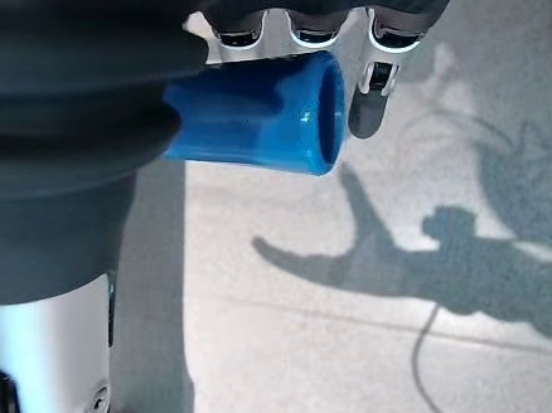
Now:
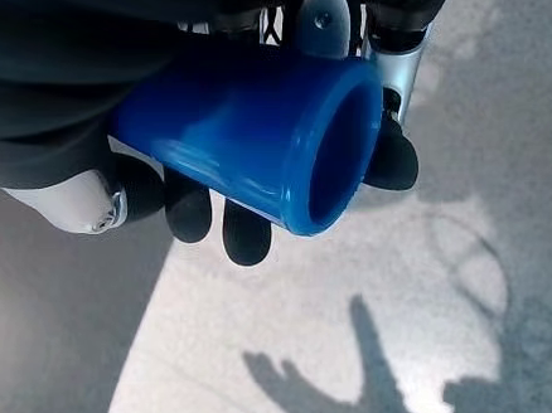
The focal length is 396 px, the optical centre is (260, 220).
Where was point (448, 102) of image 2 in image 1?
out of view
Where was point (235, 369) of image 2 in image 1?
[278, 282]
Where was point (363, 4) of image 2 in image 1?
on the gripper
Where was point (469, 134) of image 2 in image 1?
hidden
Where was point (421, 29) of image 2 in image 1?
on the gripper
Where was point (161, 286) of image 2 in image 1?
[189, 236]
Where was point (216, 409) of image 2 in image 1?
[273, 319]
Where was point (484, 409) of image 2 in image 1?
[495, 242]
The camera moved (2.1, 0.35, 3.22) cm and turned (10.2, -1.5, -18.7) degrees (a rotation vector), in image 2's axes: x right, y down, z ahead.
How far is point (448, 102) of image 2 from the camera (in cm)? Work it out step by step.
Same point in image 1: out of view, so can't triangulate
Depth ≈ 39.2 cm
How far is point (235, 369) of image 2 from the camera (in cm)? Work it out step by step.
Same point in image 1: (278, 282)
Lens distortion: small
Without the rotation = (278, 282) rotated by (-10.2, 1.5, 18.7) degrees = (256, 360)
Parallax in x = 256 − 235 = 21 px
Pixels from centre = 256 − 260 = -4 px
Depth = (focal length × move right − pixels from centre × move ahead) / parallax = (396 × 2.1 − (-4) × 3.22) / 21 = (831.6 − (-12.88)) / 21 = 844.48 / 21 = 40.2 cm
